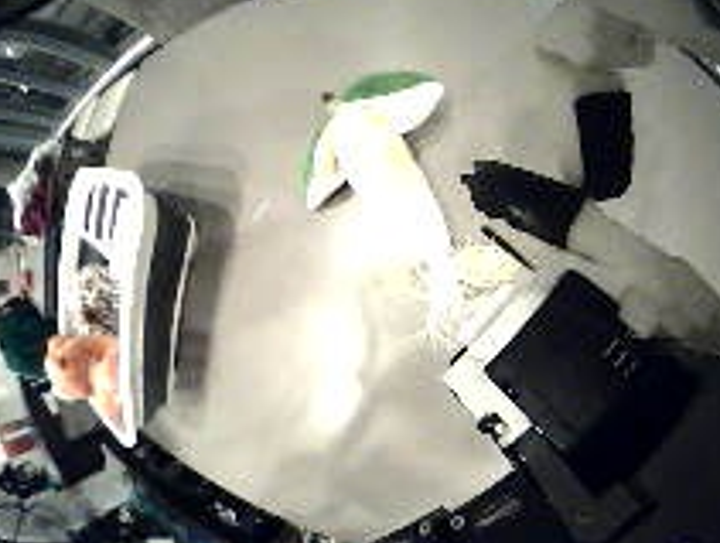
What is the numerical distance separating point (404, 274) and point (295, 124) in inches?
9.01

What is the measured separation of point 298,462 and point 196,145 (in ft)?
1.623

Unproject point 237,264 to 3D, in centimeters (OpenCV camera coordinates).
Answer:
(-15.9, -1.1, 31.4)

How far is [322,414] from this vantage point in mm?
276

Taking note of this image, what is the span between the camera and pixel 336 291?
0.277 m

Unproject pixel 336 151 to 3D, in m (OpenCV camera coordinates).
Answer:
(-0.022, -0.112, 0.230)

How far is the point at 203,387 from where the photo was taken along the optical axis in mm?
332

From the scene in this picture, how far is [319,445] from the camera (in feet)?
0.905

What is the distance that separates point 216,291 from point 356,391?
228 millimetres

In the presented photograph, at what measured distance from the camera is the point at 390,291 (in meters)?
0.260

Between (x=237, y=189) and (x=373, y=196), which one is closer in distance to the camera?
(x=373, y=196)

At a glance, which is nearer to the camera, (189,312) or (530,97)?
(530,97)

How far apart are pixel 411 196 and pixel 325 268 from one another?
0.119 m

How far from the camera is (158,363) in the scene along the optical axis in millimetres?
282

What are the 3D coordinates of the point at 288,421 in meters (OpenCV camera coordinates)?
(-0.093, 0.191, 0.289)

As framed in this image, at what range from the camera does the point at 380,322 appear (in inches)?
10.33

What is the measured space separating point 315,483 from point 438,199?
0.385m

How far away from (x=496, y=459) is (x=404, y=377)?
147mm

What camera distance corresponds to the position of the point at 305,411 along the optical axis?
0.283 m

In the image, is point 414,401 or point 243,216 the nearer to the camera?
point 414,401

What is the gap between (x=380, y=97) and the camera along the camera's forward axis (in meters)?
0.221
